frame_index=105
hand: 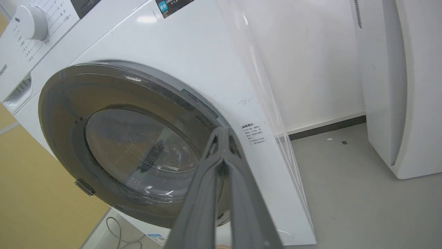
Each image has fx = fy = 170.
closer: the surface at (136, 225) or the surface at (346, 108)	the surface at (136, 225)
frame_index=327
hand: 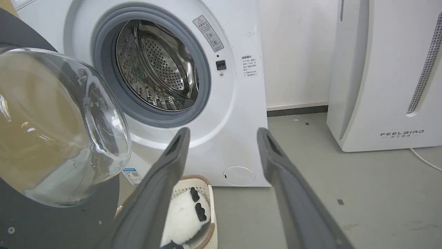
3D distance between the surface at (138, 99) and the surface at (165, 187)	60.1 centimetres
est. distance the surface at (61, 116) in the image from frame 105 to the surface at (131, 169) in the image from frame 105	21.9 centimetres
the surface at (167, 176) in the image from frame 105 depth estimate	48.9 centimetres
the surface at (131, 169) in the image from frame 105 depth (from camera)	48.8 centimetres
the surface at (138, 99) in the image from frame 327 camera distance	59.9 centimetres
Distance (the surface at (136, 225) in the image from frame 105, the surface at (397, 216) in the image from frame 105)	86.5 centimetres
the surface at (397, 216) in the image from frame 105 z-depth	46.6 centimetres
